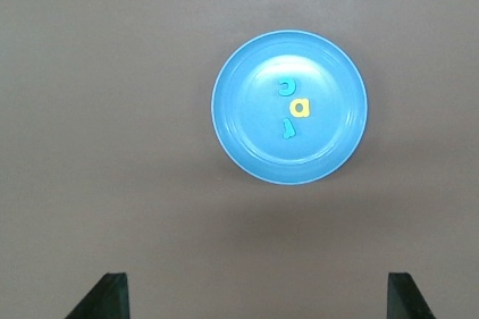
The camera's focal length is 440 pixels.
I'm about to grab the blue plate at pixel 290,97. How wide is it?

approximately 0.20 metres

